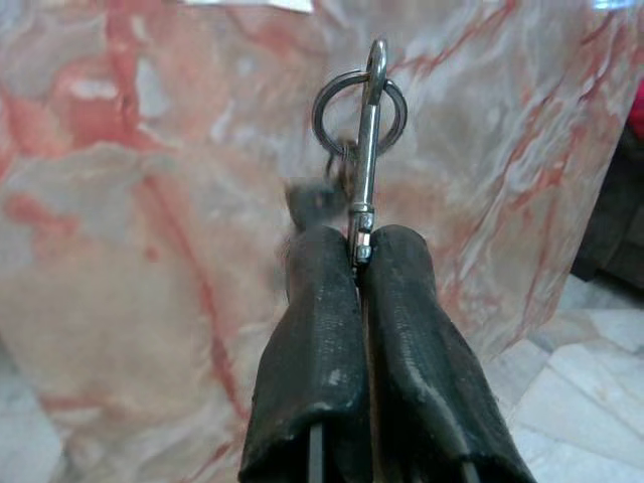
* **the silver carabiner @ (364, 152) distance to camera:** 98 mm
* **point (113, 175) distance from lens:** 266 mm
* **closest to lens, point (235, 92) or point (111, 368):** point (235, 92)
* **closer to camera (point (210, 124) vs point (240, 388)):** point (210, 124)
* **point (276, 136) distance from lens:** 318 mm
